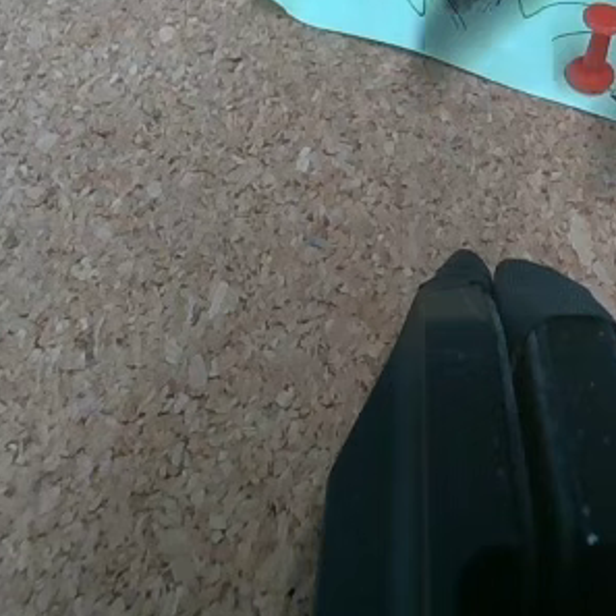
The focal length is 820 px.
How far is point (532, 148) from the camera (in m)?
0.126
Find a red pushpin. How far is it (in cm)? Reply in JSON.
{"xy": [588, 73], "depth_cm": 13.3}
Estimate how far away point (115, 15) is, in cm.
13.8
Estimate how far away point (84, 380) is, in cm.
9.9
